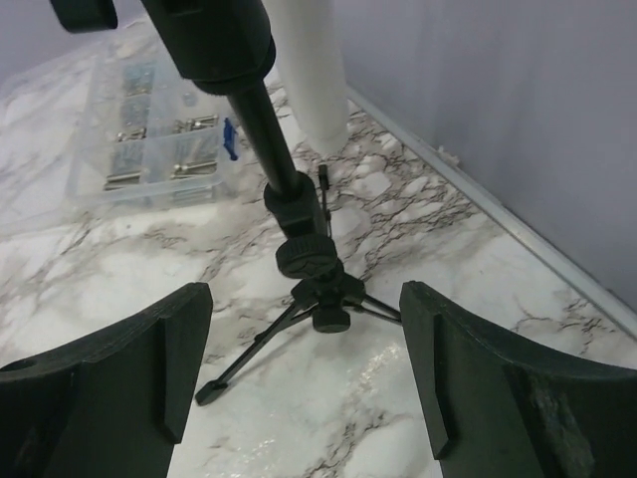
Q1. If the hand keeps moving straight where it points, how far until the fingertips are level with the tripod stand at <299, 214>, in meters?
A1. 0.015 meters

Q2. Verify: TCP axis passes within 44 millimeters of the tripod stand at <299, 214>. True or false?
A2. true

